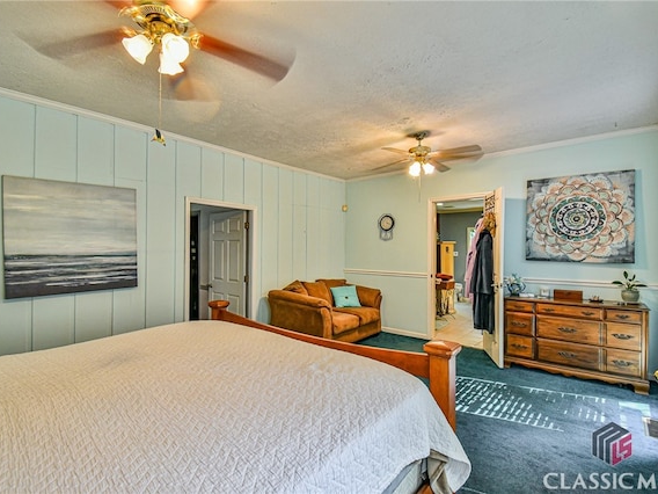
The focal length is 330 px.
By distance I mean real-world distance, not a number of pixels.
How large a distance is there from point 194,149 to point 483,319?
3986 millimetres

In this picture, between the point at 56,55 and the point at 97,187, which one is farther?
the point at 97,187

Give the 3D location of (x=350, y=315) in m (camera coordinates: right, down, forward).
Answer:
(0.27, 0.90, 4.29)

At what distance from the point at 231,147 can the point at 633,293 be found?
4.44m

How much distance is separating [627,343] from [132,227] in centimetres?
476

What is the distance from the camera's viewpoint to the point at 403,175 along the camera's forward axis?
5028 millimetres

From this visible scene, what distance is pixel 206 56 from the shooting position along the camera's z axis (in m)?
1.93

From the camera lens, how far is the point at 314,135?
3.36 m

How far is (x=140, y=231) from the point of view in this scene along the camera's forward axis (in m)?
3.08

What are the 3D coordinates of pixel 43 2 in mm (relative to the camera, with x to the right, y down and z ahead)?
(-1359, -1158, 1492)

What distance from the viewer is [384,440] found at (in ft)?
3.87

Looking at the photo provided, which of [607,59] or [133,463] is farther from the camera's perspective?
[607,59]

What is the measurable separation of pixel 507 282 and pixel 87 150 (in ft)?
15.1

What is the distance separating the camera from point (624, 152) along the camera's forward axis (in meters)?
3.50

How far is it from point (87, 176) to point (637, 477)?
14.5 ft

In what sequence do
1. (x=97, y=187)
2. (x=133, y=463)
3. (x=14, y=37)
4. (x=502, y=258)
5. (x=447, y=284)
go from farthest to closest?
(x=447, y=284) → (x=502, y=258) → (x=97, y=187) → (x=14, y=37) → (x=133, y=463)

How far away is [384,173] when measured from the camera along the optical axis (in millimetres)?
5082

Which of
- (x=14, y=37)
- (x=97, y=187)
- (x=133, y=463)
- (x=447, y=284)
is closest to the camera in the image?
(x=133, y=463)

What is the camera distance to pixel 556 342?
3.49 metres

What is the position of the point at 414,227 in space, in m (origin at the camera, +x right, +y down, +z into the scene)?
(1.27, -0.29, 4.96)

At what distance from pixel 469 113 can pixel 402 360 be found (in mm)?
2229

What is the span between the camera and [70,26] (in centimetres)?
166

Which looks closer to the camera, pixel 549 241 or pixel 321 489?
pixel 321 489
